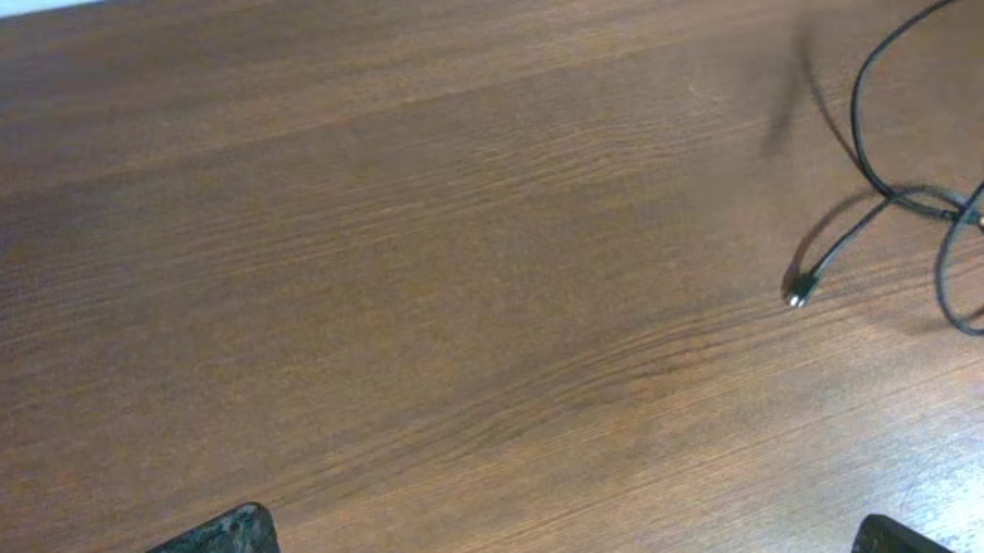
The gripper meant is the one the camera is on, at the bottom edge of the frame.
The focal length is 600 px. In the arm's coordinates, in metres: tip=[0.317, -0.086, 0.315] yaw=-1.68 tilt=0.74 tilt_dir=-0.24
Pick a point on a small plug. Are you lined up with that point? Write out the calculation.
Small plug: pixel (805, 282)
Spot straight below the gripper: (517, 509)
Gap right in the picture ≈ 0.224 m
Gap up in the picture ≈ 0.176 m
Picture right, in the arm's axes = (cos(yaw), sin(yaw)) = (cos(-1.68), sin(-1.68)) = (-0.109, -0.994)
Picture up, in the arm's axes = (-sin(yaw), cos(yaw)) = (0.994, -0.109)
Move = gap right × picture right + gap up × picture up = 0.224 × (-0.109, -0.994) + 0.176 × (0.994, -0.109) = (0.151, -0.242) m
Goal = tip + move = (0.317, -0.086) + (0.151, -0.242) = (0.468, -0.328) m
Distance to move = √(0.151² + (-0.242)²) = 0.285 m
Lined up (within 0.02 m)? 0.285 ≥ 0.02, so no
